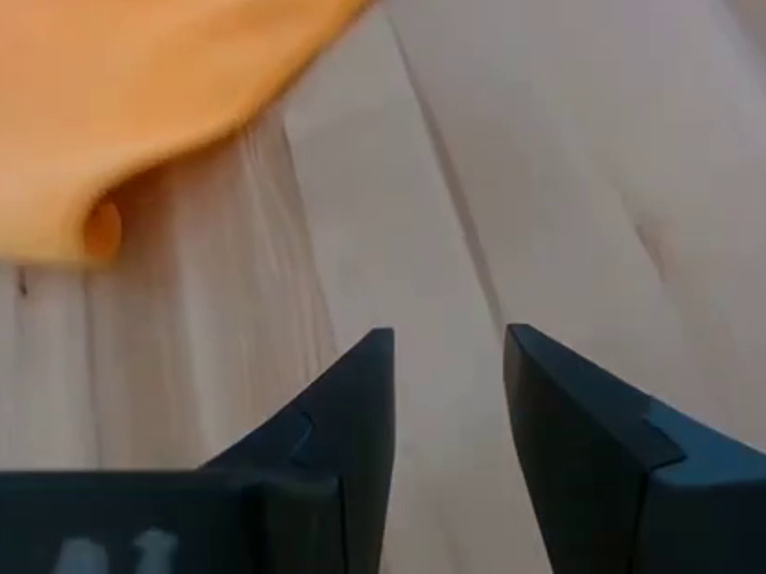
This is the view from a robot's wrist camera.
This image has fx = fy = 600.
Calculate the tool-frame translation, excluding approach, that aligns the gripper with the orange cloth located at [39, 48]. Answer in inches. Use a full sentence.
In the gripper's frame, pointing the fingers straight at the orange cloth located at [39, 48] calls for a shift of 5.9 inches left and 2.0 inches up.
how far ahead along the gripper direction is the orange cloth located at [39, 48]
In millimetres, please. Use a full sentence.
The approach depth from the fingertips to the orange cloth located at [39, 48] is about 152 millimetres.
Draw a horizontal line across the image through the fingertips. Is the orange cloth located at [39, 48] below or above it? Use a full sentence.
The orange cloth located at [39, 48] appears above the fingertips in the image.
